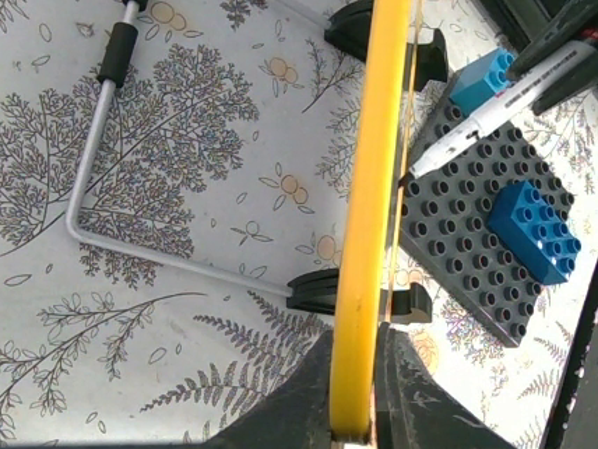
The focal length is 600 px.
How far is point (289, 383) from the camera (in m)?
0.10
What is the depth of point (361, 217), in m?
0.10
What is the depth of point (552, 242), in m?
0.37
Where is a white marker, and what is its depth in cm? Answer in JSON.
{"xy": [517, 95], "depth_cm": 21.0}
